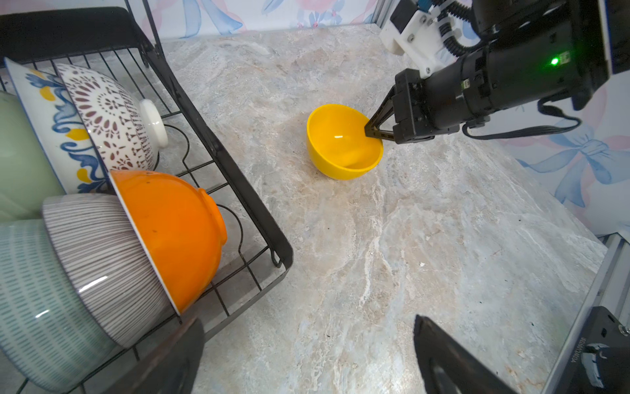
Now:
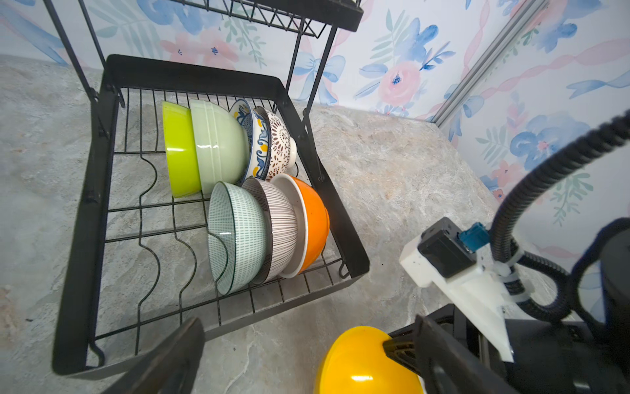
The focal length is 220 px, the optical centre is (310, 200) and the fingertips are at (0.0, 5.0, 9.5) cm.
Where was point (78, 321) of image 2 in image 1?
out of view
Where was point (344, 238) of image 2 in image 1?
[262, 220]
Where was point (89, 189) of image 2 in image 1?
out of view
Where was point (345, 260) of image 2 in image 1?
[271, 247]
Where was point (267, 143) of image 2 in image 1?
[82, 126]
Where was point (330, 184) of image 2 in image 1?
[226, 153]
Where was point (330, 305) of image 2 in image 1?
[266, 307]
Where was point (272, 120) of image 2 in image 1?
[75, 82]
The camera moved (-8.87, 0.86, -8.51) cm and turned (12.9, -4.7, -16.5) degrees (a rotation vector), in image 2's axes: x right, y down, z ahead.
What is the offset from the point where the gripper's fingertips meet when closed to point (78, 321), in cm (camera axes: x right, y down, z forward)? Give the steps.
Same point in image 1: out of view, so can't triangulate
Depth by eye ≈ 17.8 cm
Right of the camera ≈ -18.8 cm
Down from the camera ≈ 9.2 cm
From the fingertips = (right, down, depth) − fingertips = (-18.8, 9.2, 17.8) − (0.0, 5.0, 9.5) = (-18.8, 4.2, 8.3) cm
Between the fingers? no
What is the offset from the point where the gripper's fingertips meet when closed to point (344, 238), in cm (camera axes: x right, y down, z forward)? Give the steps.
Same point in image 1: (262, 220)
Lens distortion: small
With the camera's turn undone = (262, 220) rotated by (-12.9, 4.7, 16.5) degrees = (268, 258)
Shift in x = 268 − 344 = -76 px
Pixels from centre = 268 − 310 = -42 px
Depth = (focal length × move right − pixels from centre × move ahead) / shift = (220 × (-8.87) − (-42) × (-8.51)) / (-76) = (-1951.4 − 357.42) / (-76) = -2308.82 / (-76) = 30.4 cm
Right of the camera ≈ 4.7 cm
Down from the camera ≈ 4.9 cm
From the fingertips = (right, down, depth) − fingertips = (4.7, 4.9, 30.4) − (0.0, 5.0, 9.5) = (4.7, -0.1, 20.9) cm
Between the fingers? no
